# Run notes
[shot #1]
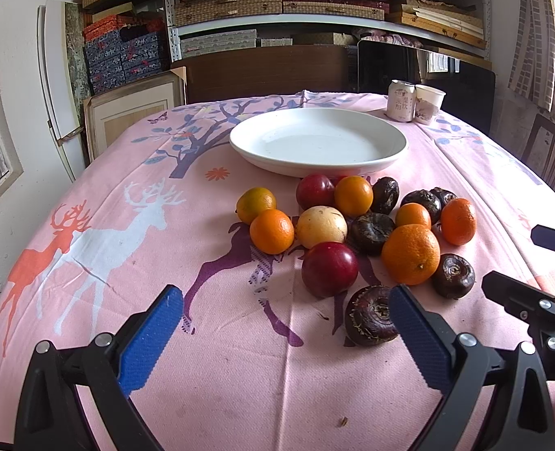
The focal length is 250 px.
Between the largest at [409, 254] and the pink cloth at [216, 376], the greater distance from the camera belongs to the largest.
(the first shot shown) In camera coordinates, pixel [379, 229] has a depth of 200mm.
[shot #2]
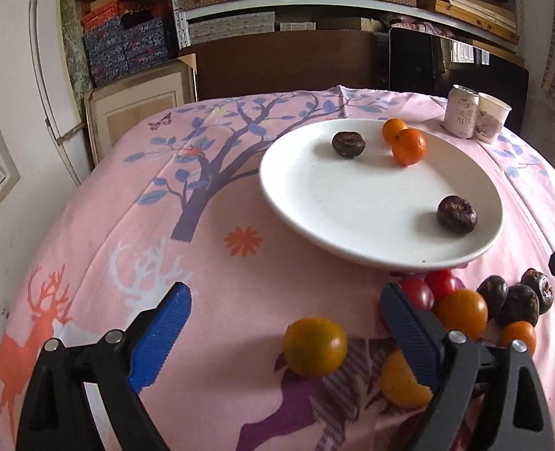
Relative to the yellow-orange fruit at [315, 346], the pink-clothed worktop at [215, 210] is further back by 126mm.
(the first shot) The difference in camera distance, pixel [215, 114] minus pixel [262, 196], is 309mm.
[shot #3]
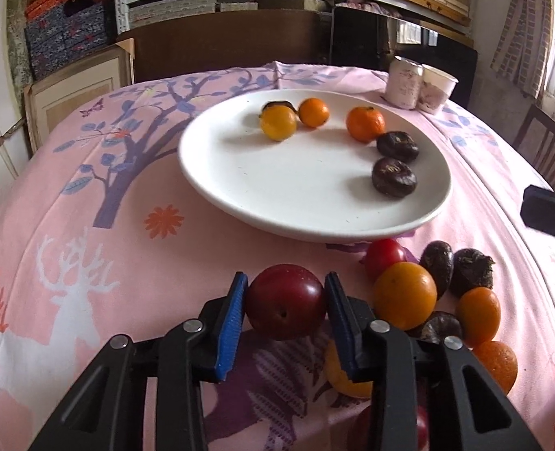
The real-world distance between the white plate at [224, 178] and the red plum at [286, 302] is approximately 135mm.
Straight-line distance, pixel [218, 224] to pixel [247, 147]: 97mm.
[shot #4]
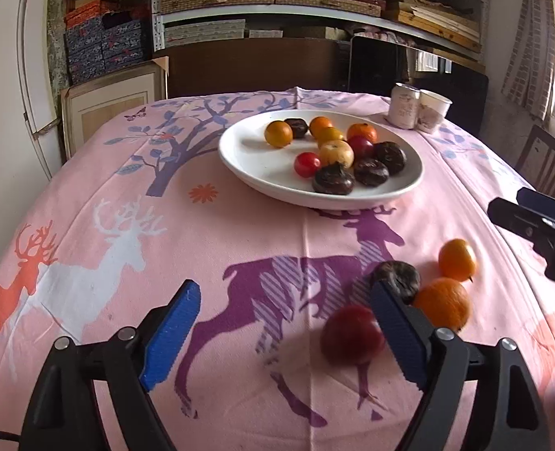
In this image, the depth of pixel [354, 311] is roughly 136mm.
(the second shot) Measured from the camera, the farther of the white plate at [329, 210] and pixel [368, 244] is the white plate at [329, 210].
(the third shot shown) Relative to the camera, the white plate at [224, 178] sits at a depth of 206mm.
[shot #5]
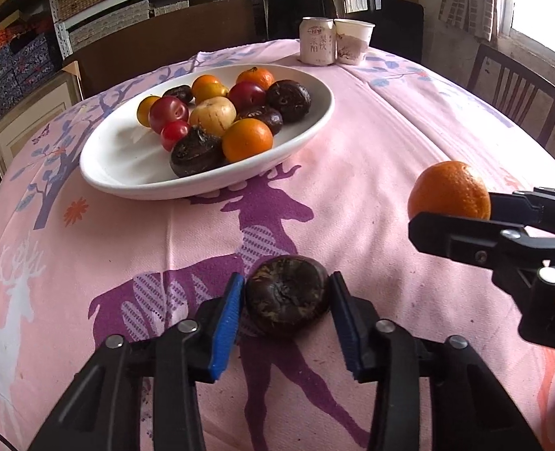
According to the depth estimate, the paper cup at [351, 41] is 334mm from the camera.
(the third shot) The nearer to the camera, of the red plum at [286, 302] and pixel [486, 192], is the red plum at [286, 302].
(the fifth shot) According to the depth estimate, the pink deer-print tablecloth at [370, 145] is 212mm from the camera.
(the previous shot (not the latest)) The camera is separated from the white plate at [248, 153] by 315mm.
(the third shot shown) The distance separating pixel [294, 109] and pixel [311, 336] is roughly 246mm.
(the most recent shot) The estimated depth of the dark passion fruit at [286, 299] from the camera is 109mm.
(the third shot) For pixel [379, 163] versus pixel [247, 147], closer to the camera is pixel [379, 163].
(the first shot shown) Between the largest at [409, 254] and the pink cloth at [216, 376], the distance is 153mm.
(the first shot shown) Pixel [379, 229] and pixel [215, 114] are 485mm apart.
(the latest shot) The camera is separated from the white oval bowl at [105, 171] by 182mm.
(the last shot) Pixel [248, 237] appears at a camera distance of 154mm.
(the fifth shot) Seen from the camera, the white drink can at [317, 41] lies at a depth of 334mm.
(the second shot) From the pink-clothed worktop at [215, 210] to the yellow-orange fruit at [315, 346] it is 170mm.
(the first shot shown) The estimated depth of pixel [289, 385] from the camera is 130mm.
